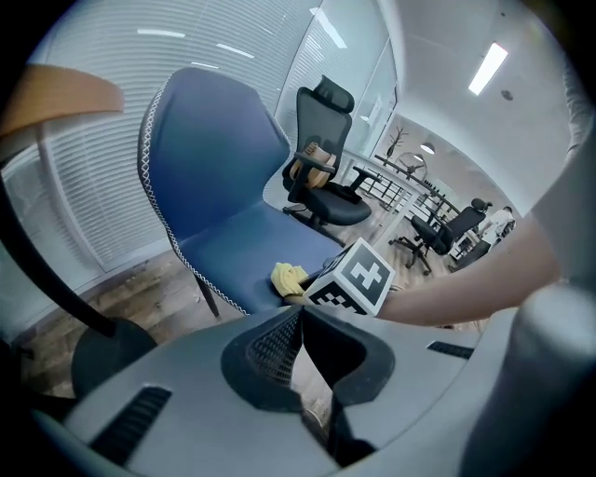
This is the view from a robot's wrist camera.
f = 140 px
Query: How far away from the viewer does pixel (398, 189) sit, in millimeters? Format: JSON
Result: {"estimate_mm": 2820}
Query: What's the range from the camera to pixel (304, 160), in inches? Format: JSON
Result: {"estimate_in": 22.0}
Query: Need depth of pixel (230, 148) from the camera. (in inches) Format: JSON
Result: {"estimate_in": 11.7}
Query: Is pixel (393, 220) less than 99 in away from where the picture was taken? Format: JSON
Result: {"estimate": true}
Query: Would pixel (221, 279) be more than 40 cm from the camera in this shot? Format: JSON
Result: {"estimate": false}
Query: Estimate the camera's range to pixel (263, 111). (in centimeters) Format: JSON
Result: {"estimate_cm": 33.8}
